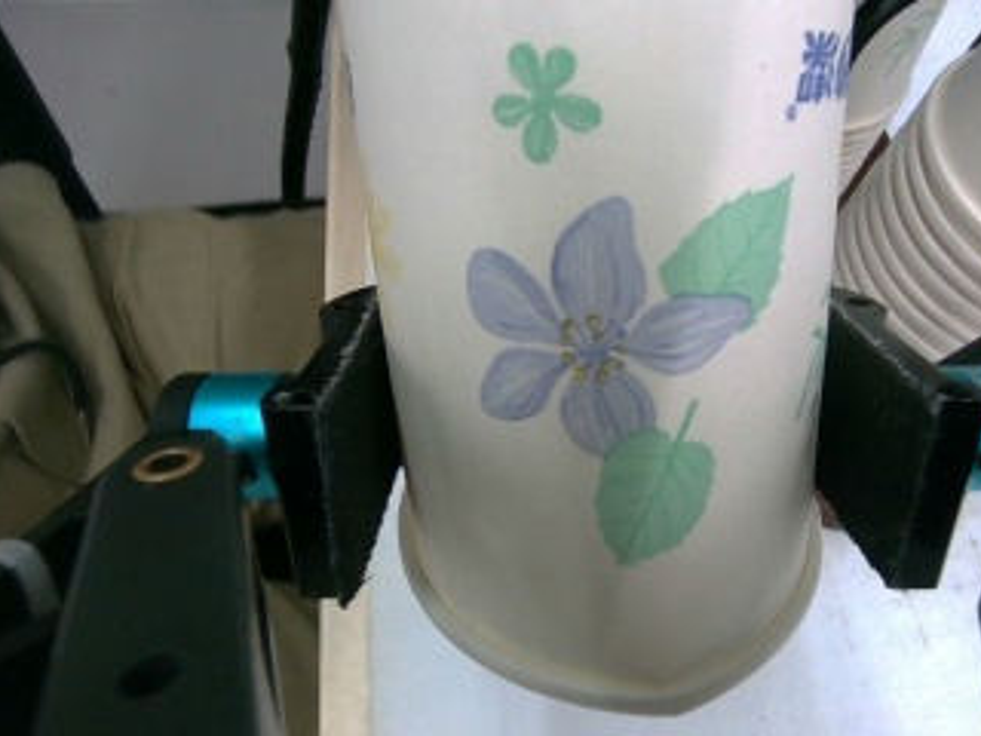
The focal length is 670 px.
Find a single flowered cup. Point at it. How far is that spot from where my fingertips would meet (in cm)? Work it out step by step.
Where the fingertips would meet: pixel (594, 406), depth ≈ 11.2 cm
Single flowered cup: pixel (599, 335), depth ≈ 7.2 cm
Ahead = object depth - fingertip depth = 7.2 - 11.2 = -4.0 cm
Right of the fingertips ≈ -0.3 cm
Down from the fingertips ≈ -1.0 cm
Straight-line distance = sqrt(ahead^2 + right^2 + down^2) = sqrt((-4.0)^2 + (-0.3)^2 + (-1.0)^2) = 4.1 cm
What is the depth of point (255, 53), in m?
1.181
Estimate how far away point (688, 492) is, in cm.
8.0
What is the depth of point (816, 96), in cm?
7.0
